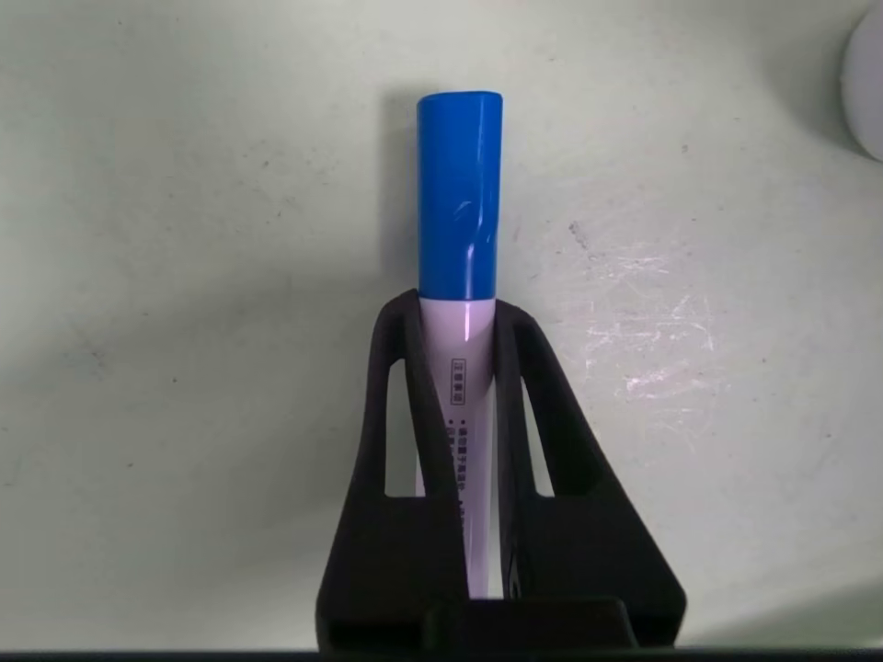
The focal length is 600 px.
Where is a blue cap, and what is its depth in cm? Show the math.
Pixel: (460, 116)
Endpoints: (459, 92), (459, 300)
Size in the image = 300 - 92 = 208 px
Actual size ≈ 4.6 cm
Depth = focal length × actual size / size in the image = 600 × 4.6 / 208 = 13.3 cm
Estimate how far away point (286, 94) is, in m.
0.126
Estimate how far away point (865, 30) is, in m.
0.119
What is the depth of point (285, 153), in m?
0.128
